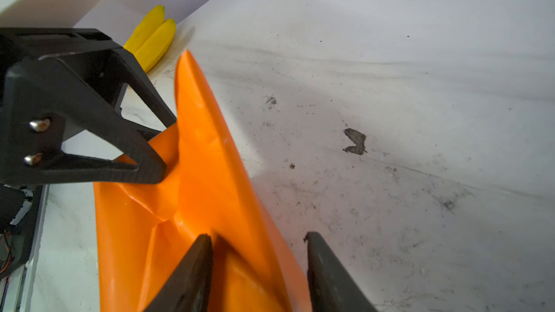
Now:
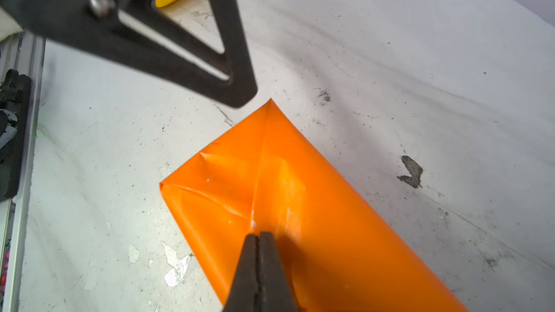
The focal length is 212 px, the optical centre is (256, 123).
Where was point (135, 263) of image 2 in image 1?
hidden
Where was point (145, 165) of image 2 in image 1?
hidden
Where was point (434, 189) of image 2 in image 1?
[379, 151]
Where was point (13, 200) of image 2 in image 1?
[25, 265]
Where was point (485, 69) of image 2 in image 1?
[408, 33]
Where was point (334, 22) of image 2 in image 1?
[274, 41]
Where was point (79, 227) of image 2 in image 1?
[74, 274]
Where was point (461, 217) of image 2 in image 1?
[409, 169]
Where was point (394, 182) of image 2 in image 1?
[341, 155]
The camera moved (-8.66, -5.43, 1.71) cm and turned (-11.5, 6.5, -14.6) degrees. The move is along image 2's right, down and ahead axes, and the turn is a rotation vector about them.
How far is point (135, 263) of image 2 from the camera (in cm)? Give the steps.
In image 1: hidden, so can't triangulate
Estimated depth ~ 22.2 cm
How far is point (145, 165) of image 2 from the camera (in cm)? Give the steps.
In image 1: hidden, so can't triangulate
Estimated depth ~ 26.7 cm
